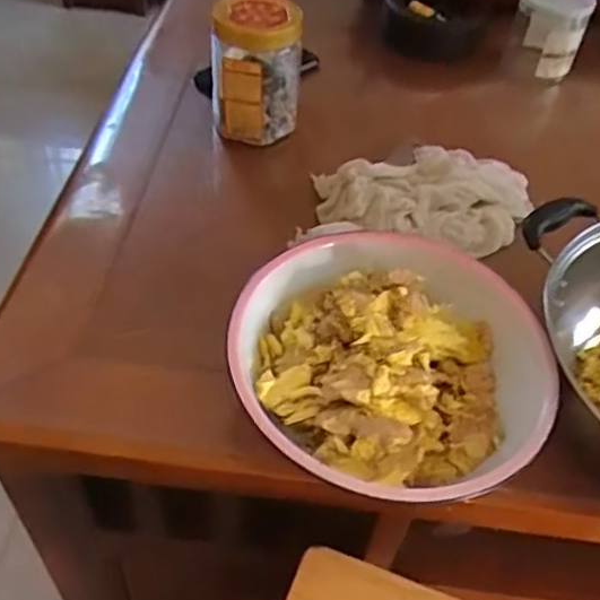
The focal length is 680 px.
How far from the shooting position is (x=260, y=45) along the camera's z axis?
2.186ft

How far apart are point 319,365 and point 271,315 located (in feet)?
0.191

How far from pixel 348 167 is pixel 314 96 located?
1.604 feet

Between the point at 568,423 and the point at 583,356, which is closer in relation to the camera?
the point at 568,423

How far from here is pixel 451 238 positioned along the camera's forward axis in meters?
0.621

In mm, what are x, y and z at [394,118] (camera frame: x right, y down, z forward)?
(171, -328, 1232)

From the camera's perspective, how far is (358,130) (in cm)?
123.1

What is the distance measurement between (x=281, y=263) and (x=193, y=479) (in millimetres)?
168

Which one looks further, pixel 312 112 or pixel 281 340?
pixel 312 112

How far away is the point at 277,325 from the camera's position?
50.5 centimetres

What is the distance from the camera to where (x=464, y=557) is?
2.116 ft

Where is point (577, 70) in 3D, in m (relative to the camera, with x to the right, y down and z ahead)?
(0.422, -0.348, 1.039)

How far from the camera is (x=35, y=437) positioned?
18.51 inches

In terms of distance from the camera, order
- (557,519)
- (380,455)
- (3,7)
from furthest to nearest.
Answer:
(3,7) → (557,519) → (380,455)

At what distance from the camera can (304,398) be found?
17.79 inches

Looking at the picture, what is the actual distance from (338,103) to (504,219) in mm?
558

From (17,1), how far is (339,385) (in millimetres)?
1876

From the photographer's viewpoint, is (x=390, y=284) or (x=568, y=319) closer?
(x=390, y=284)

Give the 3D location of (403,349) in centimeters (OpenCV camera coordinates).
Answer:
(7.0, 3.3, 46.1)

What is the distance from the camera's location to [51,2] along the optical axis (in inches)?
83.21

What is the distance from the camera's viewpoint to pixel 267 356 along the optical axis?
0.500 meters

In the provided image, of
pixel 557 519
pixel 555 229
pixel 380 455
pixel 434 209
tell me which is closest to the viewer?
pixel 380 455

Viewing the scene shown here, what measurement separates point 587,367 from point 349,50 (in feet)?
2.329
